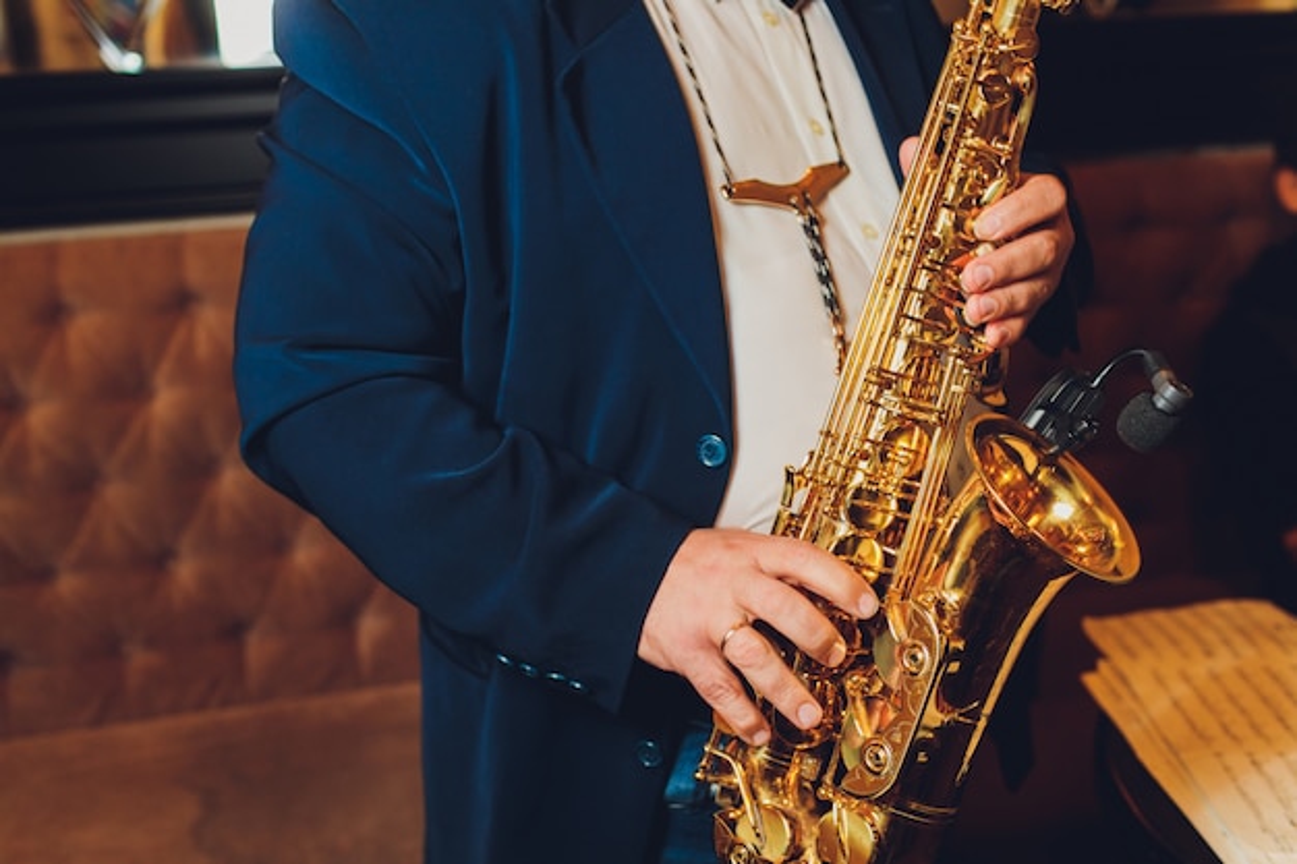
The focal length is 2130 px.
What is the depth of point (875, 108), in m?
1.595
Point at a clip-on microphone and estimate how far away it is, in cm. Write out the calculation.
Location: (1086, 400)
Edge pixels: (1022, 417), (1192, 396)
Size in pixels = sqrt((1192 - 1022)^2 + (417 - 396)^2) = 171 px
True size ≈ 11.5 cm
Depth = focal length * true size / size in pixels = 2130 * 11.5 / 171 = 143.2 cm
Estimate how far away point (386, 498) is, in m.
1.389
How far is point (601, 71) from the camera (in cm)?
145.0
